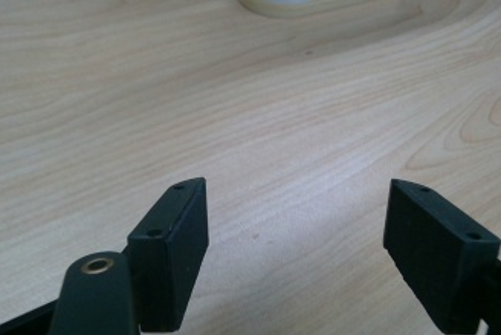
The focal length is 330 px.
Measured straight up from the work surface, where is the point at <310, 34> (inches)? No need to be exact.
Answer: 0
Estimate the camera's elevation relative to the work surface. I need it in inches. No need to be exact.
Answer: 5
